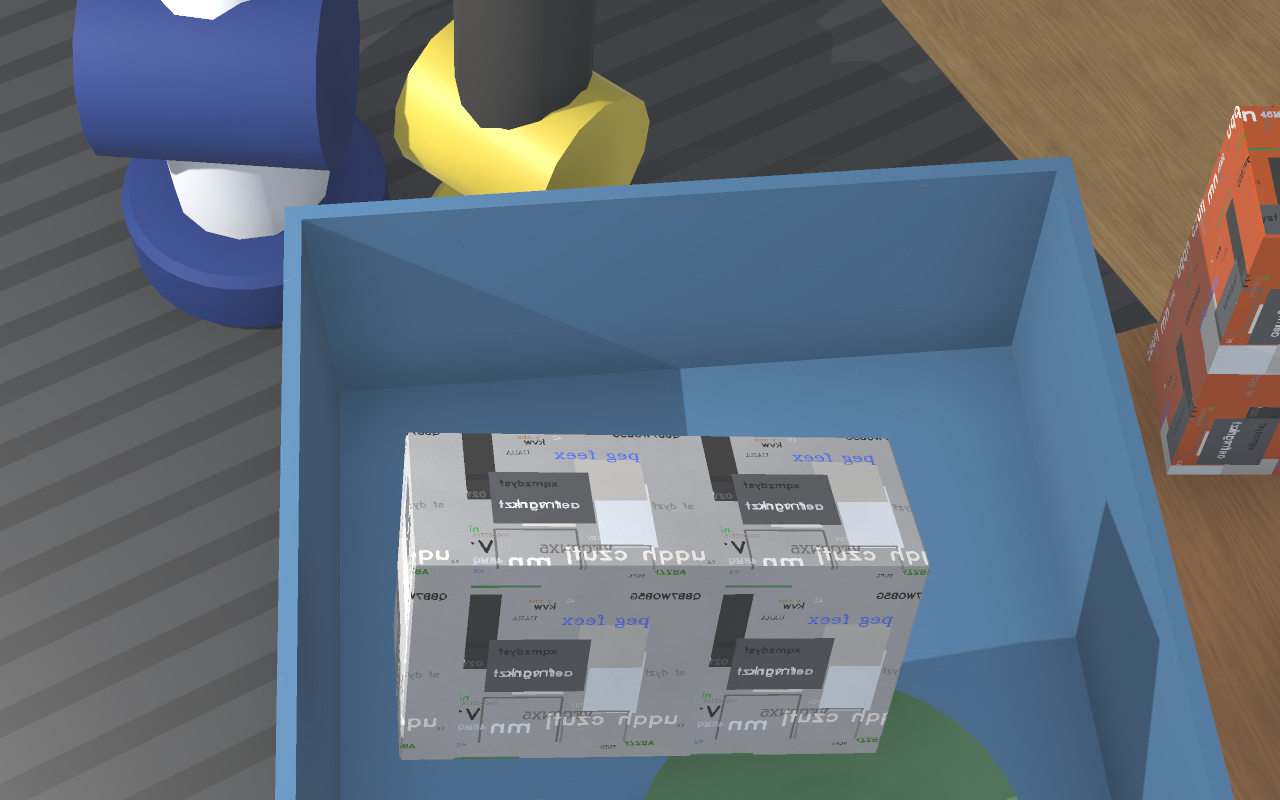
**distance from camera to the spot at pixel (x=266, y=714)? Roughly is fine. Don't use digits.**
Eighty centimetres

**Is the spot at pixel (x=262, y=649) further away from the camera than the box at pixel (x=650, y=595)?**
Yes

**The spot at pixel (x=388, y=110): how much farther than the spot at pixel (x=1064, y=347)? Roughly is fine. Don't use digits.**
Seventeen centimetres

**Checking: how far is the spot at pixel (x=1012, y=623) from my camera right now? Roughly is fine. Don't use digits.**
Eighty-one centimetres

**how about the spot at pixel (x=1038, y=746), is it farther than 41 centimetres from the camera**
Yes

**What distance separates the spot at pixel (x=1146, y=644) from the camera? Roughly is fine. Don't use digits.**
Seventy-one centimetres

**Straight-line distance, the box at pixel (x=650, y=595) to the spot at pixel (x=388, y=110)? Roughly is fine. Don't use digits.**
Thirty-eight centimetres

